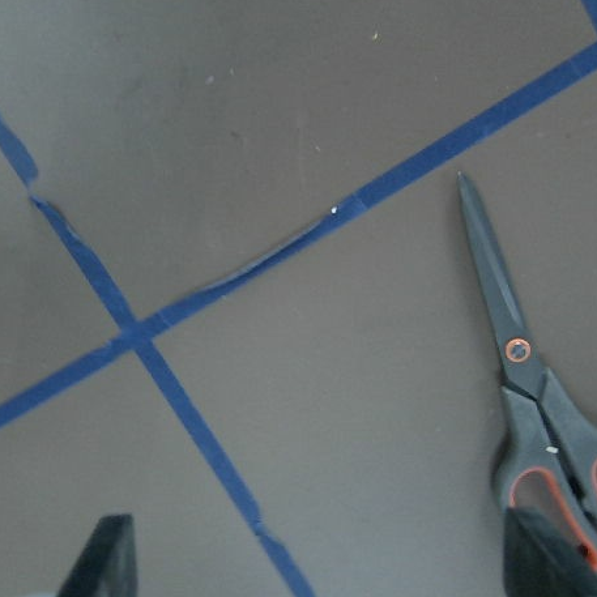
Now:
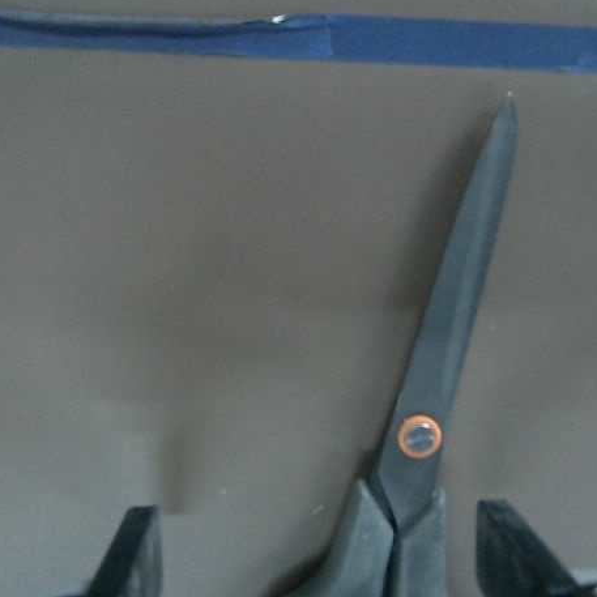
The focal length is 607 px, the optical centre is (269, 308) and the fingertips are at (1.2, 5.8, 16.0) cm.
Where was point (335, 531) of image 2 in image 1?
[505, 418]
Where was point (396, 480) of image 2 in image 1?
[520, 377]
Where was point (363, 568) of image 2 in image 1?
[530, 428]
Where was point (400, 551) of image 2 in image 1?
[544, 409]
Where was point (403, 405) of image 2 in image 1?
[500, 340]
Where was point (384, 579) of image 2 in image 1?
[545, 427]
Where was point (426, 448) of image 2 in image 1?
[524, 354]
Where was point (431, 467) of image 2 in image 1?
[533, 360]
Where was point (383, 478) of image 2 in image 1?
[513, 379]
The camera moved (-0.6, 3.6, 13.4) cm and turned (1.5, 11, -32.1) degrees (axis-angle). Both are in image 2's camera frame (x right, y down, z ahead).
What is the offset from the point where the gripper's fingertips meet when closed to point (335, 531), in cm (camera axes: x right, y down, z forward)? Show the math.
In image 1: (505, 418)
Lens distortion: small
Corrected for the turn = (505, 418) rotated by (-1.5, -11, 32.1) degrees = (292, 503)
Shift in x = 292 − 335 = -43 px
Pixels from centre = 292 − 269 = 23 px
Depth = (focal length × move right − pixels from centre × move ahead) / shift = (607 × (-0.6) − 23 × 13.4) / (-43) = (-364.2 − 308.2) / (-43) = -672.4 / (-43) = 15.6 cm
Right of the camera = (x − centre x) × depth / focal length = (335 − 269) × 15.6 / 607 = 1.7 cm
Down from the camera = (y − centre y) × depth / focal length = (531 − 308) × 15.6 / 607 = 5.7 cm
From the fingertips = (right, down, depth) − fingertips = (1.7, 5.7, 15.6) − (1.2, 5.8, 16.0) = (0.5, -0.1, -0.4) cm
Between the fingers? yes
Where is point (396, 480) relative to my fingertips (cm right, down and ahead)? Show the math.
In image 1: (520, 377)
Lens distortion: small
Corrected for the turn = (520, 377) rotated by (-1.5, -11, 32.1) degrees = (324, 475)
Shift in x = 324 − 396 = -72 px
Pixels from centre = 324 − 269 = 55 px
Depth = (focal length × move right − pixels from centre × move ahead) / shift = (607 × (-0.6) − 55 × 13.4) / (-72) = (-364.2 − 737) / (-72) = -1101.2 / (-72) = 15.3 cm
Right of the camera = (x − centre x) × depth / focal length = (396 − 269) × 15.3 / 607 = 3.2 cm
Down from the camera = (y − centre y) × depth / focal length = (480 − 308) × 15.3 / 607 = 4.3 cm
From the fingertips = (right, down, depth) − fingertips = (3.2, 4.3, 15.3) − (1.2, 5.8, 16.0) = (2.0, -1.5, -0.7) cm
Between the fingers? maybe
